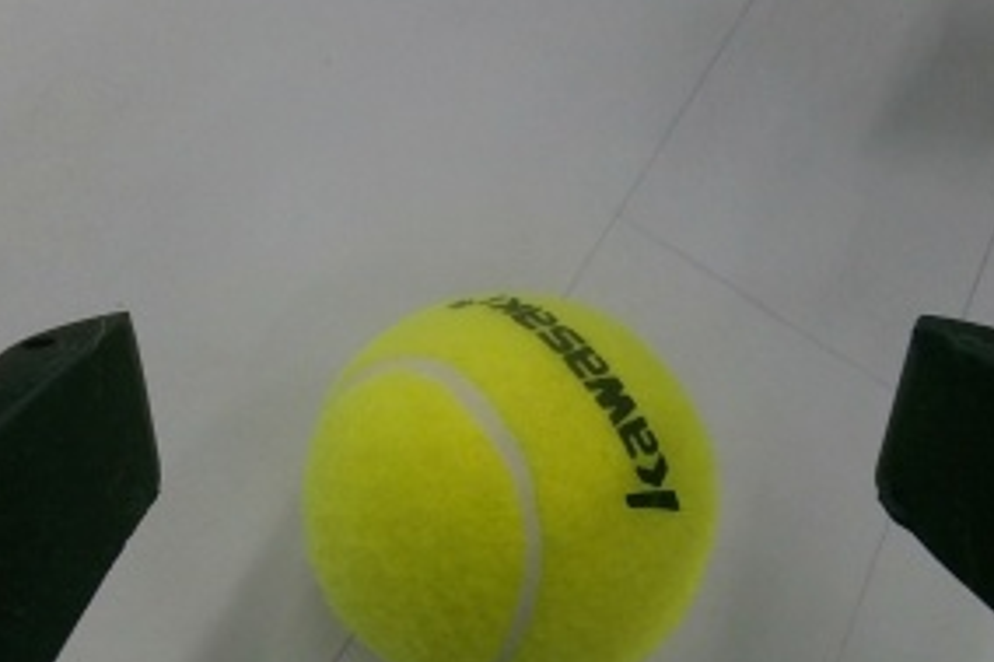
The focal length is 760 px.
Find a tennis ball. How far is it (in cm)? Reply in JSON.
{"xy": [512, 471], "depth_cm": 9.6}
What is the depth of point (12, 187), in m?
0.164
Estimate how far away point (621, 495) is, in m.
0.098
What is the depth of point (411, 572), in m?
0.099
